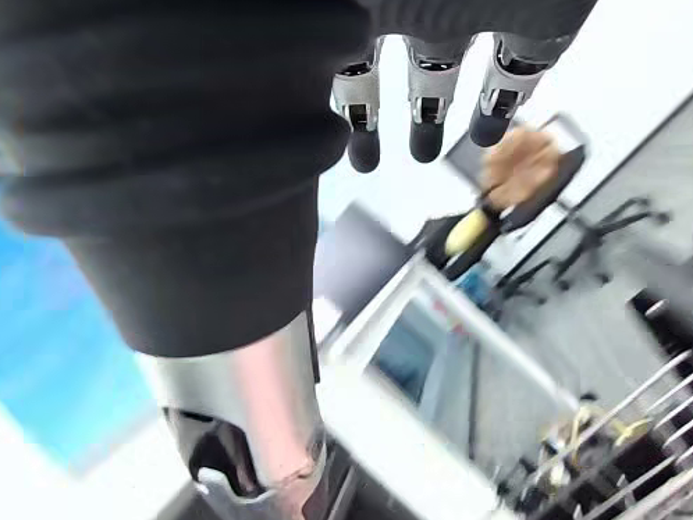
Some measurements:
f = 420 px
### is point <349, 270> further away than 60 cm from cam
yes

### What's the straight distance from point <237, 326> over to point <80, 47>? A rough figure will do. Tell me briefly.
About 5 cm.

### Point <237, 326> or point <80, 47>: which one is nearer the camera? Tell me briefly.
Point <80, 47> sits closer.

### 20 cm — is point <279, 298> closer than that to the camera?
yes

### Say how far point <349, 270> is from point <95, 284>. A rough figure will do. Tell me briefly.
Roughly 103 cm.

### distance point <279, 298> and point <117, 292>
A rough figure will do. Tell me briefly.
About 3 cm, straight-line.

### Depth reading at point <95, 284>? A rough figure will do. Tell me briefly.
The camera is 8 cm from point <95, 284>.

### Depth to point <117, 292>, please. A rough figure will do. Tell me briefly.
Depth: 8 cm.

